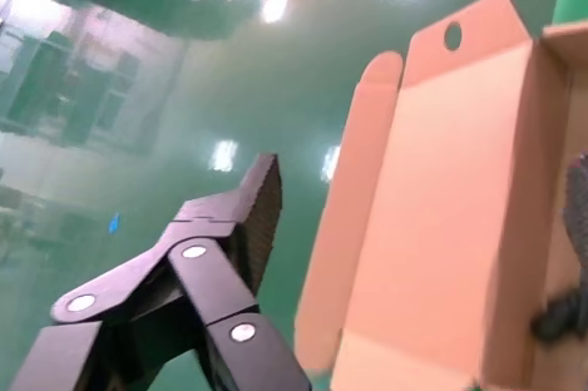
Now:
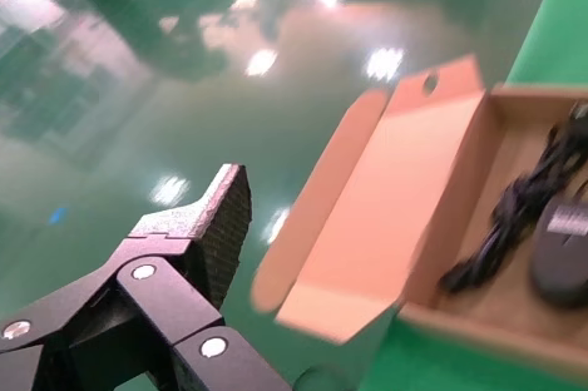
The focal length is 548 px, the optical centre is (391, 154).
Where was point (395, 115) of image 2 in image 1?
[417, 85]
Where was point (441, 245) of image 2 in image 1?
[521, 273]
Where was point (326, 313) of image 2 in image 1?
[389, 384]
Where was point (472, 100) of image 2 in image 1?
[517, 53]
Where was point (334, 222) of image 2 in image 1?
[373, 246]
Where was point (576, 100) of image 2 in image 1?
out of view
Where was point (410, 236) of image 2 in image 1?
[474, 269]
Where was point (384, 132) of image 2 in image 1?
[409, 111]
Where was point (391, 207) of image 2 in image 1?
[441, 223]
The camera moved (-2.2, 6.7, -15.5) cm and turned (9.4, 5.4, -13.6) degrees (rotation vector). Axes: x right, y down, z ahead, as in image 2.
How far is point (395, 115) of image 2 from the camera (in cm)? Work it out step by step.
Match in image 1: (417, 85)
Lens distortion: small
Without the rotation = (417, 85) rotated by (-9.4, -5.4, 13.6) degrees = (370, 176)
Disparity in y = 176 − 115 = 61 px
Pixels from centre = 176 − 154 = 22 px
Depth = (focal length × move down − pixels from centre × move ahead) ÷ disparity = (548 × 6.7 − 22 × (-15.5)) ÷ 61 = (3671.6 − (-341)) ÷ 61 = 4012.6 ÷ 61 = 65.8 cm
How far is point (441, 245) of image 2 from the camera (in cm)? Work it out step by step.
Match in image 1: (521, 273)
Lens distortion: small
Without the rotation = (521, 273) rotated by (-9.4, -5.4, 13.6) degrees = (430, 391)
Disparity in y = 391 − 245 = 146 px
Pixels from centre = 391 − 154 = 237 px
Depth = (focal length × move down − pixels from centre × move ahead) ÷ disparity = (548 × 6.7 − 237 × (-15.5)) ÷ 146 = (3671.6 − (-3673.5)) ÷ 146 = 7345.1 ÷ 146 = 50.3 cm
